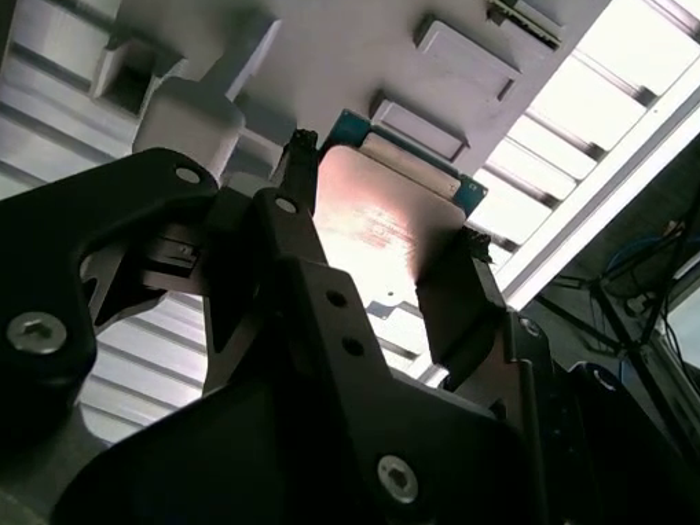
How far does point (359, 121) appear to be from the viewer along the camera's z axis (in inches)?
5.24

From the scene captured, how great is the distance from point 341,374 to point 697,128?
1.099 ft

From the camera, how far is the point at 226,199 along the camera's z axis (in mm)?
110

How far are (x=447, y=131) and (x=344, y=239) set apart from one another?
0.186 m

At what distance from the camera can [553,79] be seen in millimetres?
304

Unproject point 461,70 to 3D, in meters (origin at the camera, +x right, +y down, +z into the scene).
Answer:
(0.059, -0.101, 0.286)

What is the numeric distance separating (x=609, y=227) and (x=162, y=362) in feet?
4.045

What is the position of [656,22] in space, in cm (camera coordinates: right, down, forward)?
(16.3, -12.7, 28.7)

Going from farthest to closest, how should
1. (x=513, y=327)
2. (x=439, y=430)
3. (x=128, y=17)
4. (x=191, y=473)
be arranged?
(x=128, y=17)
(x=513, y=327)
(x=439, y=430)
(x=191, y=473)

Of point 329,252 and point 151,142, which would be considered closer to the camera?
point 329,252

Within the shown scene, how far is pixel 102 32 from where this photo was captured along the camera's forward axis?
0.292 metres

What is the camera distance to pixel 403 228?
0.485ft

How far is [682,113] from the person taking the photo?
31.5 centimetres

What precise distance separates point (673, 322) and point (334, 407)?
1.492m

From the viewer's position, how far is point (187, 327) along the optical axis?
0.418m

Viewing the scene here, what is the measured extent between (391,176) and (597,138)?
0.238 metres

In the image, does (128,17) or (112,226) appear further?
(128,17)

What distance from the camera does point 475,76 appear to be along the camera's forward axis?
0.943 feet

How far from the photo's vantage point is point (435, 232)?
5.84 inches

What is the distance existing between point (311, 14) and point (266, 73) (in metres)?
0.041

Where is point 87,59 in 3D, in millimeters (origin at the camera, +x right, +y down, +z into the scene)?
(-149, -115, 301)

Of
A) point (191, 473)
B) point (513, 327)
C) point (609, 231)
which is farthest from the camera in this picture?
point (609, 231)

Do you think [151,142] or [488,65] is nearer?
[151,142]
